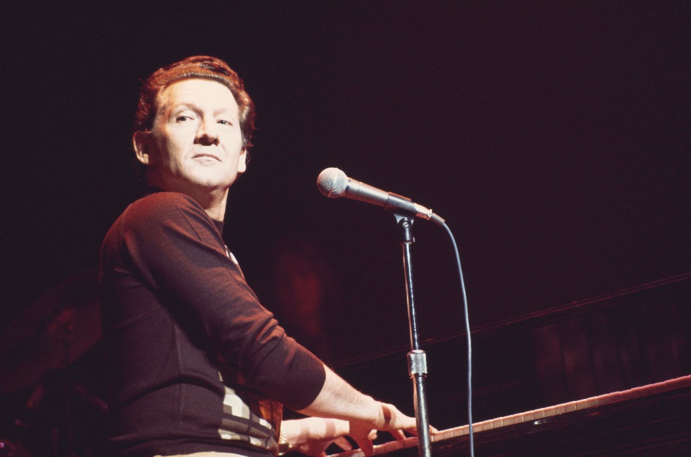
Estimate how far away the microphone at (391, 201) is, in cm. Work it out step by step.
Edges: (317, 187), (440, 216)
Actual span across the line of sight ≈ 19.6 cm
Span in pixels = √((440 − 317)² + (216 − 187)²) = 126 px
Focal length ≈ 3770 px
Depth = focal length × actual span ÷ span in pixels = 3770 × 19.6 ÷ 126 = 586.4 cm
